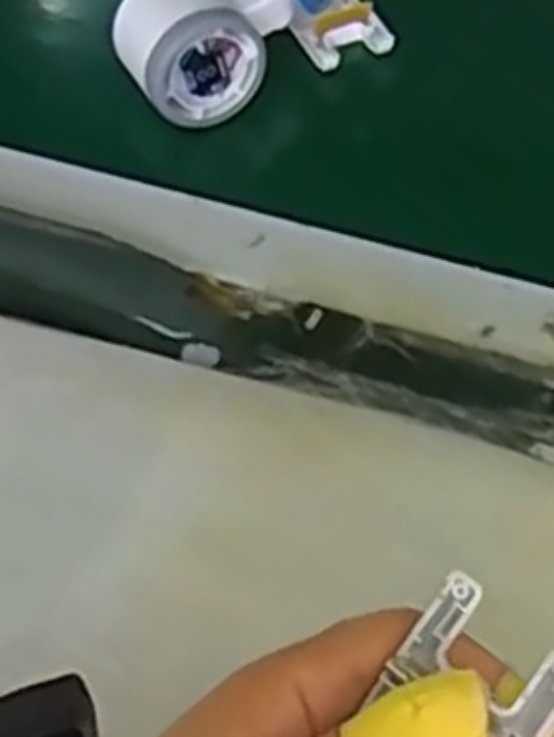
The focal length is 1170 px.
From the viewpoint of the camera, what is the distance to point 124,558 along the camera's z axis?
1.358 feet

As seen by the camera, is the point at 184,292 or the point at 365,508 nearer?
the point at 365,508

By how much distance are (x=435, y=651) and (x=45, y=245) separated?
27.8 centimetres

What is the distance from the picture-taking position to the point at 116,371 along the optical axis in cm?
46.9

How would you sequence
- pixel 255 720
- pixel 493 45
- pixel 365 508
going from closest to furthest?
pixel 255 720, pixel 365 508, pixel 493 45

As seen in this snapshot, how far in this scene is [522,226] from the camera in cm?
89.4

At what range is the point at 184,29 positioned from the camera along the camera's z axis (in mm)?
521

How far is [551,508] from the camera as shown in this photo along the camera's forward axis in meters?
0.41

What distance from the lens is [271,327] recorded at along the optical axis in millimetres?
479

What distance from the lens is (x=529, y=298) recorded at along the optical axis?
1.584ft

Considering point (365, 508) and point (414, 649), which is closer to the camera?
point (414, 649)

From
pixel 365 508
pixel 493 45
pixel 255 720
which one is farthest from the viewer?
pixel 493 45

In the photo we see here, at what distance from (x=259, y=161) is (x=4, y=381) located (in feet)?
1.53

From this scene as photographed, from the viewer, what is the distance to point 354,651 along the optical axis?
0.29 metres

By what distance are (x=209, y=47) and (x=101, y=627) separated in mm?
271

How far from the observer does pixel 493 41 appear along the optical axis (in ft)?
2.84

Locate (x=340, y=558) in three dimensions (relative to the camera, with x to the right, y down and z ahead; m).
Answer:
(0.022, 0.065, 0.404)

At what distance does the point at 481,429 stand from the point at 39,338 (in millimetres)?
182

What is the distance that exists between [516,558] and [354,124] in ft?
1.83

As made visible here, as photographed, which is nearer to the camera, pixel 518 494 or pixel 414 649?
pixel 414 649

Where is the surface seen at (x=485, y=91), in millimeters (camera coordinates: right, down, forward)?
(158, -210, 878)

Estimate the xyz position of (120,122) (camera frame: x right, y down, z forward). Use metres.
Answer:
(-0.131, -0.206, 0.978)

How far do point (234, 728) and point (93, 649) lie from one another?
5.10 inches
